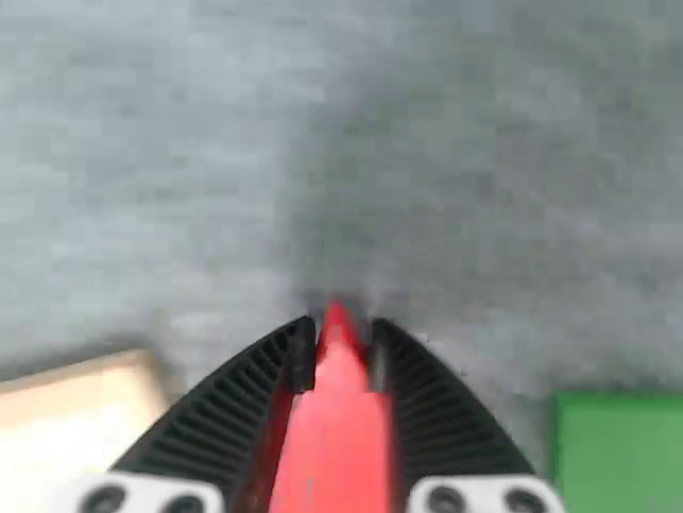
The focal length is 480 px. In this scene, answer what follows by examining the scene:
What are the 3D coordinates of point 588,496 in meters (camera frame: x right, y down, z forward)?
(0.069, 0.067, 0.132)

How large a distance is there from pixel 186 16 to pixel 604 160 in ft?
0.321

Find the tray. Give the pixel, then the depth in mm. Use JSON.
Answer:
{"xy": [64, 412], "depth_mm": 141}

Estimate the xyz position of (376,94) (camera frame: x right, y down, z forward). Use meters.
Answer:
(0.009, -0.035, 0.108)

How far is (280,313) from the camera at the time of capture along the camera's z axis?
129 millimetres

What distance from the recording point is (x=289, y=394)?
0.353 feet

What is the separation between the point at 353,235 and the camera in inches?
4.73

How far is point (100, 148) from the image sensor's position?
0.384ft

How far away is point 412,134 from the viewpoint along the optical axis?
0.363ft

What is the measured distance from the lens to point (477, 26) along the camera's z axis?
0.335ft

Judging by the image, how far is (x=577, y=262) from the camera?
118 mm

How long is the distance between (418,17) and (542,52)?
27 millimetres

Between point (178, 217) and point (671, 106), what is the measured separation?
115 millimetres

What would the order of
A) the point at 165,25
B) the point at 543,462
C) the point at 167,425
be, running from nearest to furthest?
the point at 167,425 → the point at 165,25 → the point at 543,462

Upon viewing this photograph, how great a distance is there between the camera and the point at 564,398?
12.9 cm

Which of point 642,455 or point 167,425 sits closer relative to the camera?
point 167,425

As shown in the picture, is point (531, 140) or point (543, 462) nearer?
point (531, 140)

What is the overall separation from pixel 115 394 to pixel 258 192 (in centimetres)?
6.6
